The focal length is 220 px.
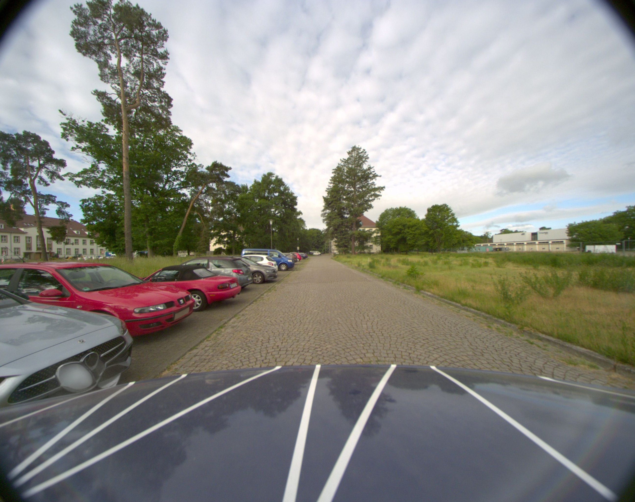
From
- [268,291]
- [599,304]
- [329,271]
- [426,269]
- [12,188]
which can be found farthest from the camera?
[12,188]

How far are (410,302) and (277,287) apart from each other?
637 cm

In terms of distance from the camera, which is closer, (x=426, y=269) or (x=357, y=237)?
(x=426, y=269)

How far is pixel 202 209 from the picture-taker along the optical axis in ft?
144

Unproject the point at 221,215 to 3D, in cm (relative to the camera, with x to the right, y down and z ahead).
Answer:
(-1917, -745, 4384)

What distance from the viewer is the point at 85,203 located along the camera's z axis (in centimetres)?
5444

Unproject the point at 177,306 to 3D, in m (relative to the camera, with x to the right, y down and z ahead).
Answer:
(-2.85, 1.06, 4.51)

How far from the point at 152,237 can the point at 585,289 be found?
2007 inches

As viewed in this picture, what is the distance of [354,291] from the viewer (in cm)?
910

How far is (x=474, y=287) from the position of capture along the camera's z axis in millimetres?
9475

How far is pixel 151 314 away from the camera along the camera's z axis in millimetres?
3913

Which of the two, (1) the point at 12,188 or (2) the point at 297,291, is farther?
(1) the point at 12,188

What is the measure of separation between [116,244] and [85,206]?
11.3 m

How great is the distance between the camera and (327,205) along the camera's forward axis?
203 feet

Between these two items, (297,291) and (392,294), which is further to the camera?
(297,291)

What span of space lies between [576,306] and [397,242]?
194ft

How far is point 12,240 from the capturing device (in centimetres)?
6991

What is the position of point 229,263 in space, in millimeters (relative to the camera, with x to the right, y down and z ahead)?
(-3571, 400, 8943)

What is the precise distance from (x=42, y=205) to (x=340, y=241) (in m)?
57.6

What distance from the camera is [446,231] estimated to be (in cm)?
4583

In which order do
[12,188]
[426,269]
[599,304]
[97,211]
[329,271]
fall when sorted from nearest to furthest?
[599,304] < [426,269] < [329,271] < [12,188] < [97,211]

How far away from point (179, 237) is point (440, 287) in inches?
1750

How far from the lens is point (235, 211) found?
56.0 metres
